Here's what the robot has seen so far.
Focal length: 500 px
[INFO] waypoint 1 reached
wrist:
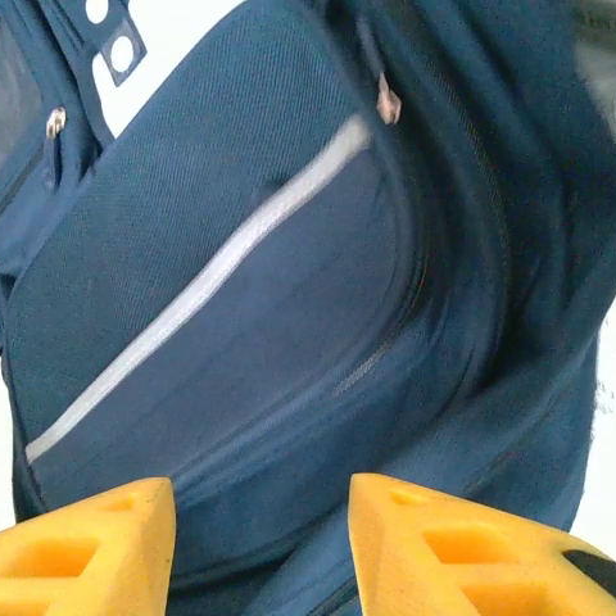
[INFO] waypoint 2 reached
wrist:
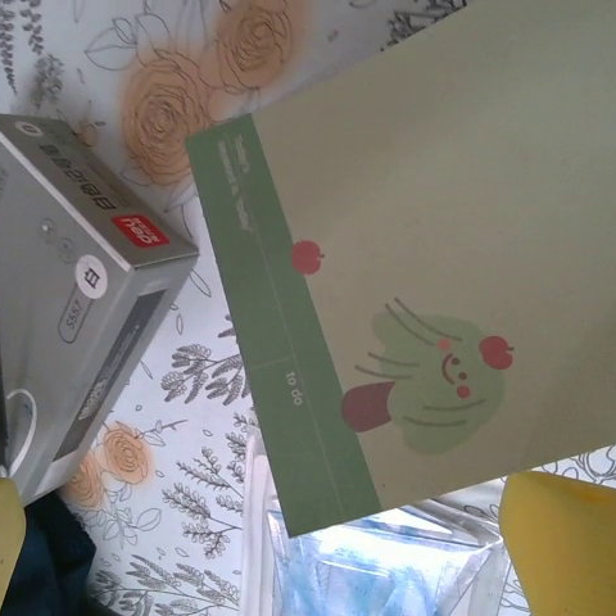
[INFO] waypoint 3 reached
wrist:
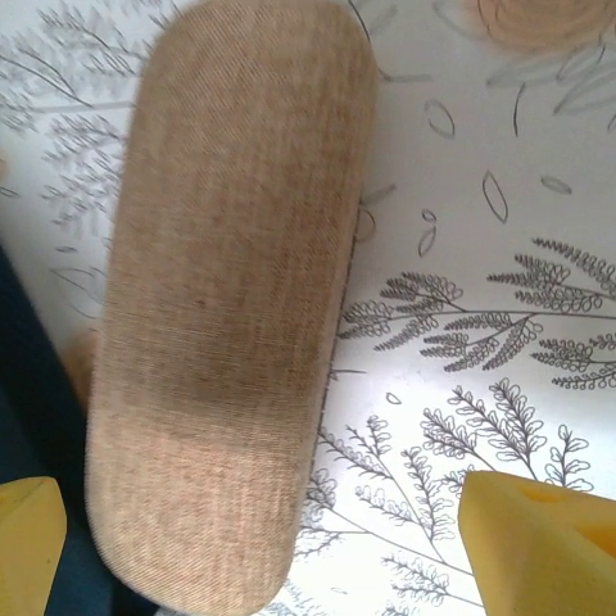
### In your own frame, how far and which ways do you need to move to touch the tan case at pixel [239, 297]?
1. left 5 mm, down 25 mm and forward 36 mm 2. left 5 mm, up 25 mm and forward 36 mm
2.

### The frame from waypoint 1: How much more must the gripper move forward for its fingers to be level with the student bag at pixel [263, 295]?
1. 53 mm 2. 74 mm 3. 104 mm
3.

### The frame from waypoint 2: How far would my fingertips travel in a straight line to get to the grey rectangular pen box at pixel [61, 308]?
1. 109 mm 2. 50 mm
1.

